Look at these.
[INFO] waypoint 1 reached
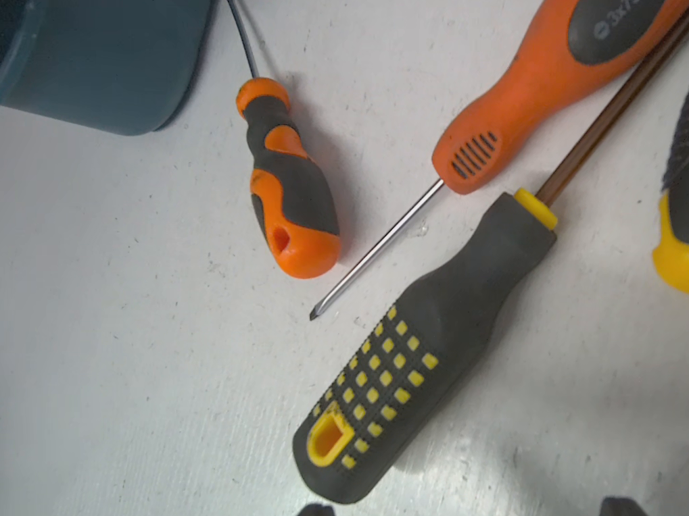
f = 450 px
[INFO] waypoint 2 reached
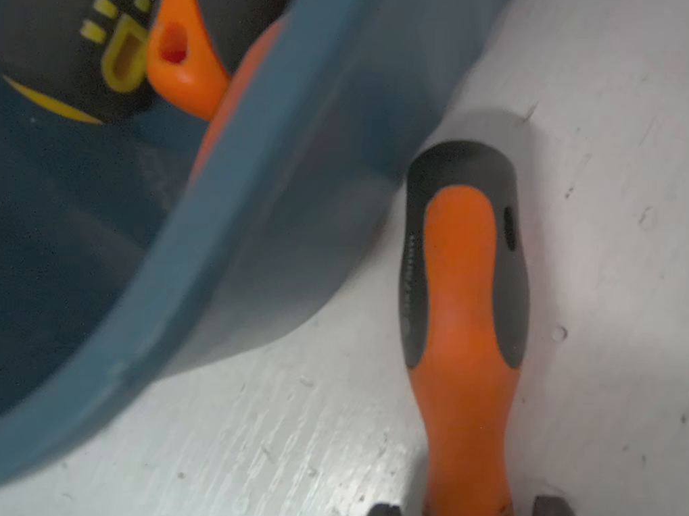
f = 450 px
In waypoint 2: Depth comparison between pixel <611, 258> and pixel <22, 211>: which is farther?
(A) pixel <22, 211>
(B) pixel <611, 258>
A
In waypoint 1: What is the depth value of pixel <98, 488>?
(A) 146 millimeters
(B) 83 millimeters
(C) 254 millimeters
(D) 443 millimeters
C
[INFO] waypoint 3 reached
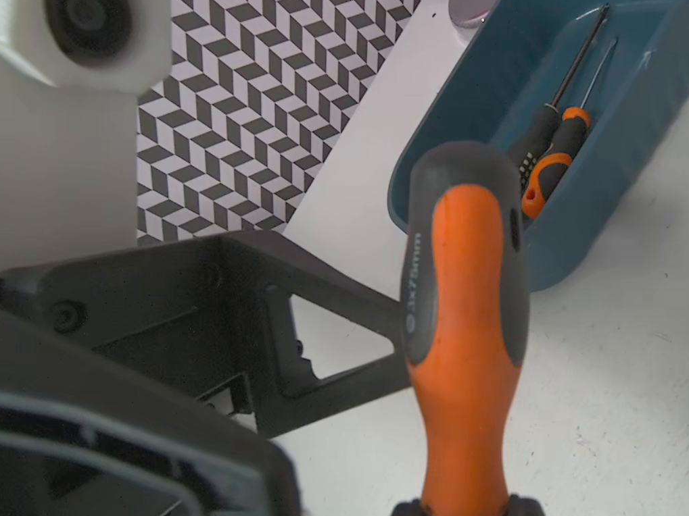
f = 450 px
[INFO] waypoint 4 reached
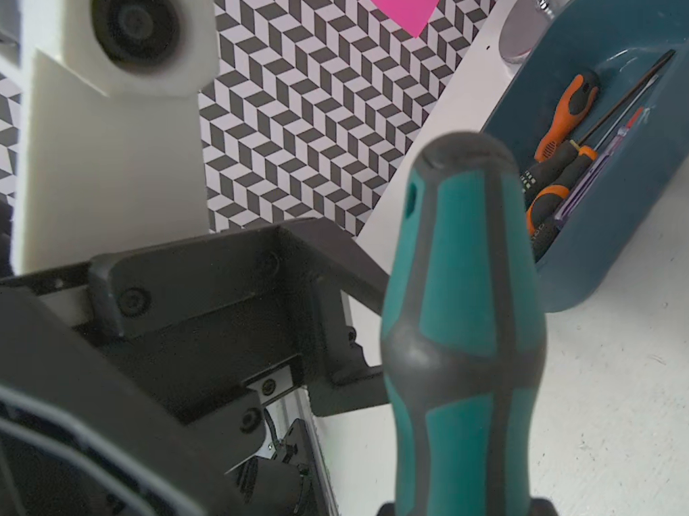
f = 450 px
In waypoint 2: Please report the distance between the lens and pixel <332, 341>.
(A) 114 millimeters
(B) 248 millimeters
A
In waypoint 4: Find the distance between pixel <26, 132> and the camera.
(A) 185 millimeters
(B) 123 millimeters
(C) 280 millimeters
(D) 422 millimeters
B
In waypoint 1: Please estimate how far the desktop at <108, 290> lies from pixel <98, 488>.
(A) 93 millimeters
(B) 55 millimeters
A
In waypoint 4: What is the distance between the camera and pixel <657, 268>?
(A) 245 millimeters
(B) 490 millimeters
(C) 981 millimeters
A
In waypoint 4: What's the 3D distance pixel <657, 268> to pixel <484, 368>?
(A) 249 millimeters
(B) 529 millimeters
A
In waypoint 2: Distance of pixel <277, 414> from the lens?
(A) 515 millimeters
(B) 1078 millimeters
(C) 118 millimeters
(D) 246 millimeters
C
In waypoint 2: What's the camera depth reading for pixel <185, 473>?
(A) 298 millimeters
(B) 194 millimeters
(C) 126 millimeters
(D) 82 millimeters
C
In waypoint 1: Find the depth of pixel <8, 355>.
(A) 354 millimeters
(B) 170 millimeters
A
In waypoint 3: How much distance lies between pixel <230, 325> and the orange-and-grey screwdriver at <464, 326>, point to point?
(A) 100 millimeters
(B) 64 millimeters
A
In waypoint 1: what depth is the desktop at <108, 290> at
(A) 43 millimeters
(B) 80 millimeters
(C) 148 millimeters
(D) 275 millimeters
D
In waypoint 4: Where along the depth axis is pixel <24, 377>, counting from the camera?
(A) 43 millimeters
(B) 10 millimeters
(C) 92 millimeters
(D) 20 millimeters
C
